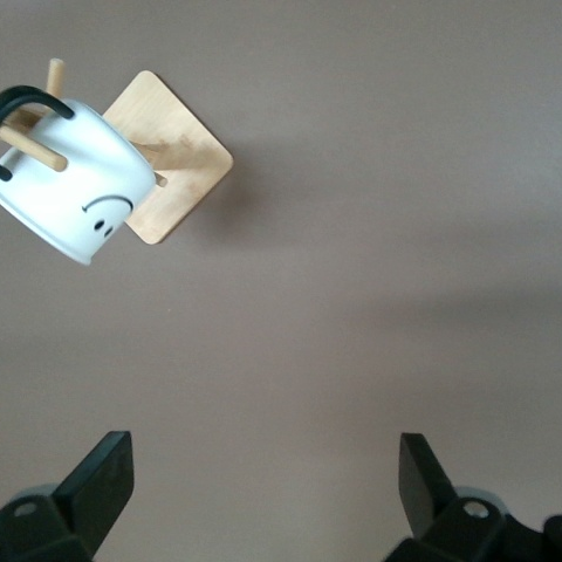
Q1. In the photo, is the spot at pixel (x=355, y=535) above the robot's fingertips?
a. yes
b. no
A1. b. no

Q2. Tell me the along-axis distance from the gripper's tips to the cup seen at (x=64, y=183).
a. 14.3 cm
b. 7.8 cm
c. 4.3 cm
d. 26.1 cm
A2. a. 14.3 cm

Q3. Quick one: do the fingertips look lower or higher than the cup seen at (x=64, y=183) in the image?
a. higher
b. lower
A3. b. lower

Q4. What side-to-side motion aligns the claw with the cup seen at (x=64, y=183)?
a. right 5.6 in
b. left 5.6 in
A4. b. left 5.6 in

